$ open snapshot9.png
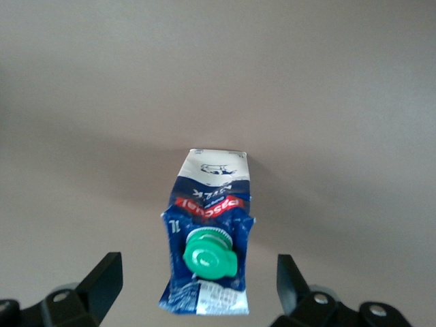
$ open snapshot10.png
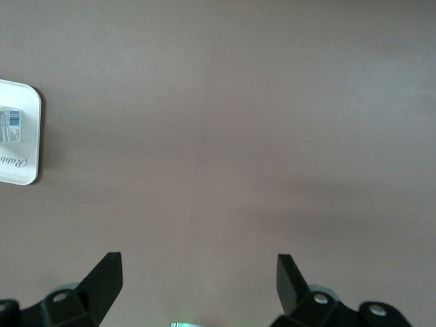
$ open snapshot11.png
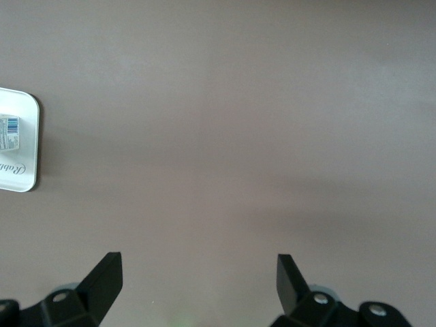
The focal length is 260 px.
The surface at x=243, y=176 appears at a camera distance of 58.0cm.
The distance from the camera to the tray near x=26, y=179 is 57.9cm.
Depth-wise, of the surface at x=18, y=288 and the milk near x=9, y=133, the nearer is the milk near x=9, y=133.
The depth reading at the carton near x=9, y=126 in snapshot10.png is 53.5cm.
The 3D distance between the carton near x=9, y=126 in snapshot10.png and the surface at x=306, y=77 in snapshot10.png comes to 61.8cm.
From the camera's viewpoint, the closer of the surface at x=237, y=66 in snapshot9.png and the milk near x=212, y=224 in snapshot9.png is the milk near x=212, y=224 in snapshot9.png.
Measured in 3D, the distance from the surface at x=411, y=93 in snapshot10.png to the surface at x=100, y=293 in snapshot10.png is 64.9cm.
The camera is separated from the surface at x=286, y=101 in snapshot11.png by 54.7cm.
